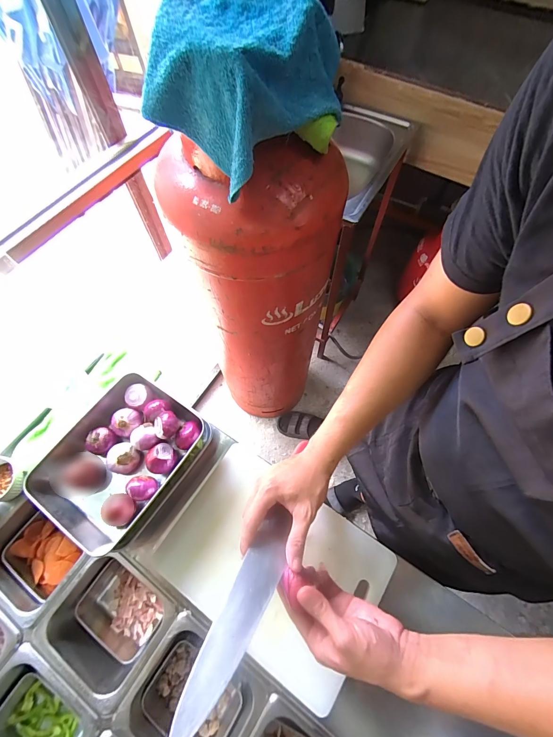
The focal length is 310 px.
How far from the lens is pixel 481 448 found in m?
0.32

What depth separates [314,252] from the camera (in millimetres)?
571

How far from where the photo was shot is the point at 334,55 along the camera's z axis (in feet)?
1.64

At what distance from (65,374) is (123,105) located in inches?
65.30

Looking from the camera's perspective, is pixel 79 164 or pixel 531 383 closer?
pixel 531 383

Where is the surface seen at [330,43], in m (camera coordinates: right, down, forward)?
(0.085, -0.506, 0.486)

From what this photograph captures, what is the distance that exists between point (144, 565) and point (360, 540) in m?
0.37

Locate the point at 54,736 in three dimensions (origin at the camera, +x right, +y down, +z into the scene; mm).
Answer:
(-356, 588, 498)

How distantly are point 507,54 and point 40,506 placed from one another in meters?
1.96

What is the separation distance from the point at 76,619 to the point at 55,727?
16.0 cm

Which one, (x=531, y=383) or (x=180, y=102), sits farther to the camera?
(x=180, y=102)

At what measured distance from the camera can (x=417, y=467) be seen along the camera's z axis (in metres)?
0.50

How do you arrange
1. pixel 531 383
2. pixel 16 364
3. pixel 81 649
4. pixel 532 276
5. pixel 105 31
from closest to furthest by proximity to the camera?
1. pixel 531 383
2. pixel 532 276
3. pixel 81 649
4. pixel 16 364
5. pixel 105 31

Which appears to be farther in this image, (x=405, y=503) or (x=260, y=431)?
(x=260, y=431)

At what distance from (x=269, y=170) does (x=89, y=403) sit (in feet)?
3.62

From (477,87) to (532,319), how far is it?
1.50m

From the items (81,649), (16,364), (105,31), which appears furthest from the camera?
(105,31)

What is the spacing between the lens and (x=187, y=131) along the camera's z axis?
1.434 ft

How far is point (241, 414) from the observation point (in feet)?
4.80

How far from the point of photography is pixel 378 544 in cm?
53.5

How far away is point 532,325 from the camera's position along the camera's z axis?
0.22 metres

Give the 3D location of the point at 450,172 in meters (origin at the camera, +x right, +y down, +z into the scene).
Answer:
(0.580, -0.653, 1.040)

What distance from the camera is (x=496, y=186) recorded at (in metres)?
0.25
